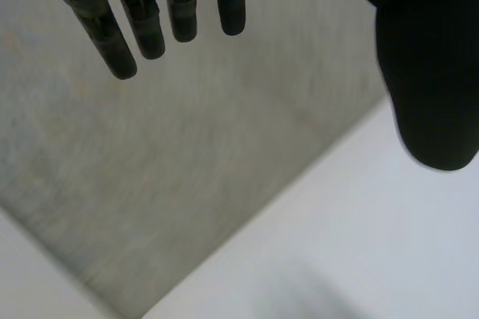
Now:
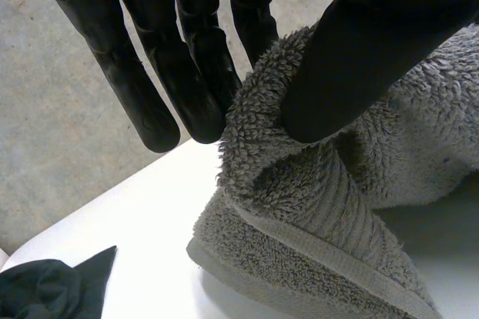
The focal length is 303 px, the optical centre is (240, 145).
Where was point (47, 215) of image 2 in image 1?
[158, 286]
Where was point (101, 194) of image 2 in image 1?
[207, 259]
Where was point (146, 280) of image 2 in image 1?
out of view
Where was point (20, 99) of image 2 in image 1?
[125, 176]
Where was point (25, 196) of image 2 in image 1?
[138, 270]
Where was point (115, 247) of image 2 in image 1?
out of view
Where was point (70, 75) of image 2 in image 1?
[166, 145]
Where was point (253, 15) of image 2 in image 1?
moved
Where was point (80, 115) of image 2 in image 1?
[179, 181]
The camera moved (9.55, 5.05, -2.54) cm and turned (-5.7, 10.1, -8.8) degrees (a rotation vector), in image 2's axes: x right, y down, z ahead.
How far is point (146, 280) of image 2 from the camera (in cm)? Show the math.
Same point in image 1: out of view, so can't triangulate
Depth ≈ 31.7 cm
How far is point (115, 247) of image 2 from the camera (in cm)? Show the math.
Same point in image 1: out of view, so can't triangulate
Depth ≈ 40.6 cm
